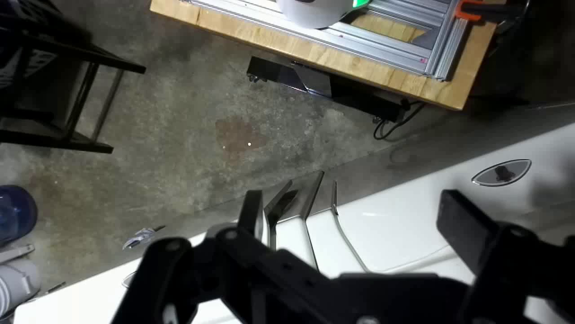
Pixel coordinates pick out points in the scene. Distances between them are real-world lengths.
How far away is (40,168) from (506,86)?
7.116 ft

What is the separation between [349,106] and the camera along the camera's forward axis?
133.5 centimetres

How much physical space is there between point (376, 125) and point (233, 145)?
638 millimetres

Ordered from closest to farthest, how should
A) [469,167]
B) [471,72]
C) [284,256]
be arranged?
[284,256]
[469,167]
[471,72]

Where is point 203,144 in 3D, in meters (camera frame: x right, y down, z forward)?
(-0.397, -0.090, 1.520)

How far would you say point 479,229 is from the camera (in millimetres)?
127

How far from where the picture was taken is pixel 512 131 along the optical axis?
0.579m

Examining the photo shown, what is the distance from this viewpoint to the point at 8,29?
1.222 m

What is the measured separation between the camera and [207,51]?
1.483m

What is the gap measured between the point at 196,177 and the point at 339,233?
110.6 centimetres

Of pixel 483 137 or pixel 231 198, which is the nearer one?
pixel 483 137

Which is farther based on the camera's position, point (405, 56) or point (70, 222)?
point (70, 222)

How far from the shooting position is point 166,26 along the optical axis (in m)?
1.502

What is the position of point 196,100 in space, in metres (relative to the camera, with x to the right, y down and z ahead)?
(-0.426, -0.291, 1.508)

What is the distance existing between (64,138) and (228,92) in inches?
27.20

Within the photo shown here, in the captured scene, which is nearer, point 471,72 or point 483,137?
point 471,72

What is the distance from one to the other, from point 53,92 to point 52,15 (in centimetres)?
35.0

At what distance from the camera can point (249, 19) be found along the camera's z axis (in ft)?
2.048

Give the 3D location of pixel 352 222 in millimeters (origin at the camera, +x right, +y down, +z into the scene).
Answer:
(107, 100, 562)

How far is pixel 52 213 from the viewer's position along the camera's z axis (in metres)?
1.675

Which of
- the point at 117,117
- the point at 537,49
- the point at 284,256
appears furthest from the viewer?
the point at 117,117

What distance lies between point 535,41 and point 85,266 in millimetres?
2248

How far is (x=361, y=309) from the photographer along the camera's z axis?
0.075 m
